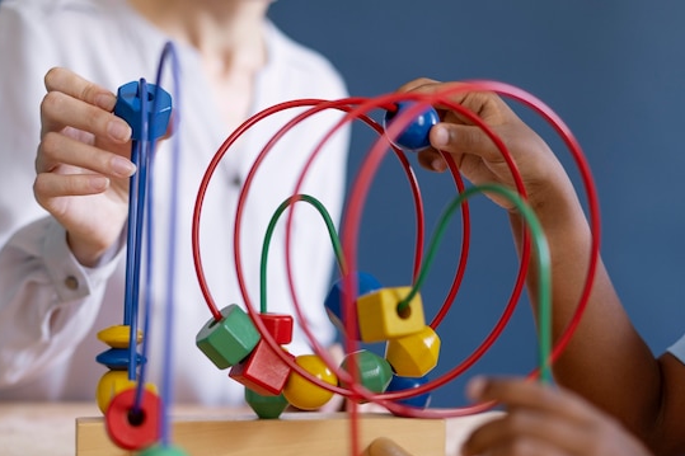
Estimate the yellow cube bead @ 388,314's real width, not how big it looks in the image.
=> 0.029 metres
Let's figure out how wide the blue bead @ 339,296 is.
=> 0.023 metres
Depth estimate for the blue bead @ 339,296, please.
=> 0.752 metres
Looking at this photo, what's the depth of the bead maze toy?
=> 0.719 metres
